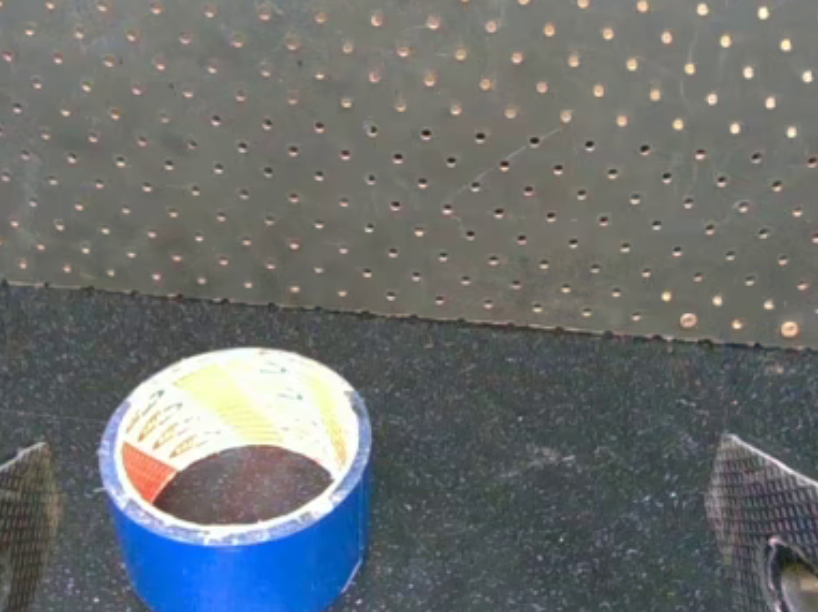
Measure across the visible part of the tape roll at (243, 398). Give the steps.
Real size ~ 8.4 cm
Opposite edges: (104, 482), (368, 478)
Size in pixels = sqrt((368 - 104)**2 + (482 - 478)**2) = 264 px
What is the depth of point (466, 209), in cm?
34.8
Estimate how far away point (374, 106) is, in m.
0.331
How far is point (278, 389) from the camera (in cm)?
27.5
